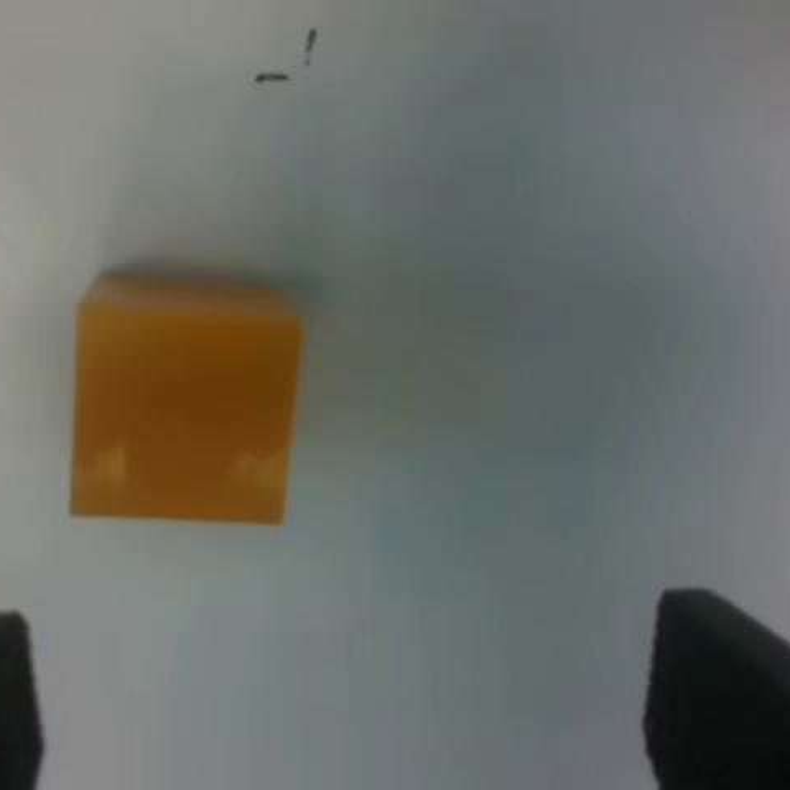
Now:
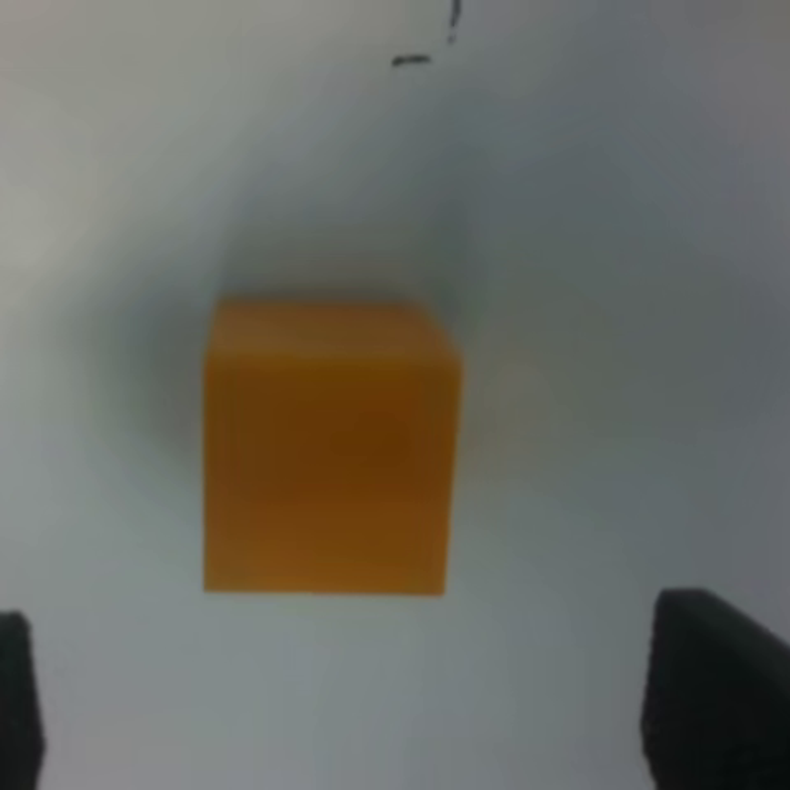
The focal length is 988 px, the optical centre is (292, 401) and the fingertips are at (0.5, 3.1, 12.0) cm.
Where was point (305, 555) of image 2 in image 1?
[160, 484]
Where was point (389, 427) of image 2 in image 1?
[236, 374]
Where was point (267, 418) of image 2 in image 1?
[130, 362]
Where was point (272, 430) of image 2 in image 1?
[134, 373]
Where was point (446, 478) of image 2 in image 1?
[284, 420]
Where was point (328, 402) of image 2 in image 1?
[184, 350]
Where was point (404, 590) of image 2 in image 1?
[246, 518]
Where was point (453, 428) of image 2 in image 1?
[290, 377]
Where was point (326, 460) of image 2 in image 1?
[181, 401]
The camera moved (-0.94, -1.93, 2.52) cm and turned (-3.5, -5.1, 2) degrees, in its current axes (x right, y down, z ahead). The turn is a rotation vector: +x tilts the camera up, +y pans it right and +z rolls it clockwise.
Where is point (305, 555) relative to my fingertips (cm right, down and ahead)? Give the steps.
Same point in image 1: (160, 484)
Lens distortion: small
With the camera's turn undone = (160, 484) rotated by (3.5, 5.1, -2) degrees = (251, 426)
Shift in y = 426 - 555 = -129 px
Pixels from centre = 426 - 401 = 25 px
Depth = (focal length · move down - pixels from centre · move ahead) / shift = (988 · (-1.93) - 25 · 2.52) / (-129) = (-1906.84 - 63) / (-129) = -1969.84 / (-129) = 15.3 cm
Right of the camera = (x - centre x) · depth / focal length = (305 - 292) · 15.3 / 988 = 0.2 cm
Down from the camera = (y - centre y) · depth / focal length = (555 - 401) · 15.3 / 988 = 2.4 cm
Offset = (right, down, depth) - fingertips = (0.2, 2.4, 15.3) - (0.5, 3.1, 12.0) = (-0.3, -0.7, 3.3) cm
Between the fingers? no
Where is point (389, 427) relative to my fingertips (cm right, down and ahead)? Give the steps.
Same point in image 1: (236, 374)
Lens distortion: small
With the camera's turn undone = (236, 374) rotated by (3.5, 5.1, -2) degrees = (322, 314)
Shift in y = 314 - 427 = -113 px
Pixels from centre = 314 - 401 = -87 px
Depth = (focal length · move down - pixels from centre · move ahead) / shift = (988 · (-1.93) - (-87) · 2.52) / (-113) = (-1906.84 - (-219.24)) / (-113) = -1687.6 / (-113) = 14.9 cm
Right of the camera = (x - centre x) · depth / focal length = (389 - 292) · 14.9 / 988 = 1.5 cm
Down from the camera = (y - centre y) · depth / focal length = (427 - 401) · 14.9 / 988 = 0.4 cm
Offset = (right, down, depth) - fingertips = (1.5, 0.4, 14.9) - (0.5, 3.1, 12.0) = (1.0, -2.7, 2.9) cm
Between the fingers? no
